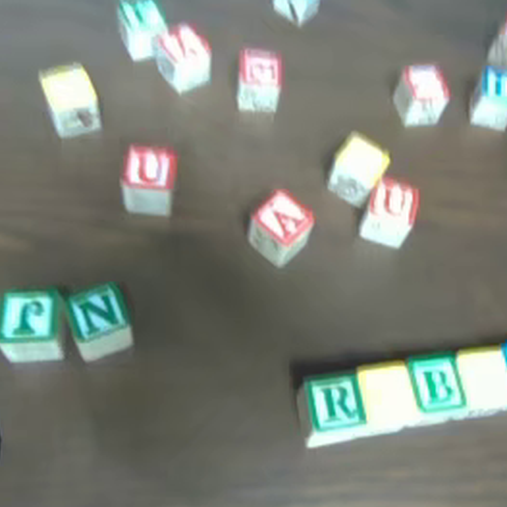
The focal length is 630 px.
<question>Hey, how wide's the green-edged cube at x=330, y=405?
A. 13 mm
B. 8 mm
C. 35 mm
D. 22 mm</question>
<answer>C</answer>
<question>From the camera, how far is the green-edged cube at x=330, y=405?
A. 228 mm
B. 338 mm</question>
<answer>B</answer>
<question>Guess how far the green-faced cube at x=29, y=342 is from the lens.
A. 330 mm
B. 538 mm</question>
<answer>A</answer>
